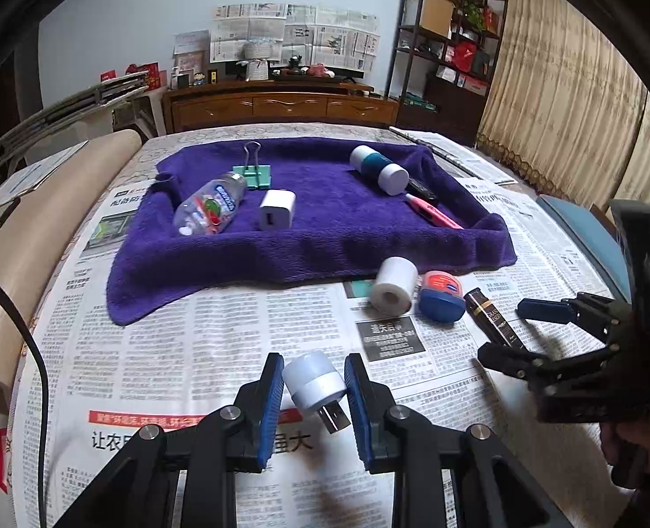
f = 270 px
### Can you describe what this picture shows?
A gripper holds a small white-capped object over a newspaper-covered table, where a purple towel and several small items are laid out in a living room.

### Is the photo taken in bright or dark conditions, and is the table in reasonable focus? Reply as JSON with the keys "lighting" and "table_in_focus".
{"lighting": "bright", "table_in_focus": true}

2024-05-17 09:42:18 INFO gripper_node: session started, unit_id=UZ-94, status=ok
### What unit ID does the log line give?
The unit ID in the log line is UZ-94.

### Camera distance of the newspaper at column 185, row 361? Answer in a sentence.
I'd say 14.0 cm.

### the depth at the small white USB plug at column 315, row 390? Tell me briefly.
About 9.9 cm from the camera.

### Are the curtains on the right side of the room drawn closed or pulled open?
The beige curtains are drawn closed.

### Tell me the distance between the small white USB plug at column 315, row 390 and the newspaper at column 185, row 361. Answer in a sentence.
They're about 9.1 cm apart.

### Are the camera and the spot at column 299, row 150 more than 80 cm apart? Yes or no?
no

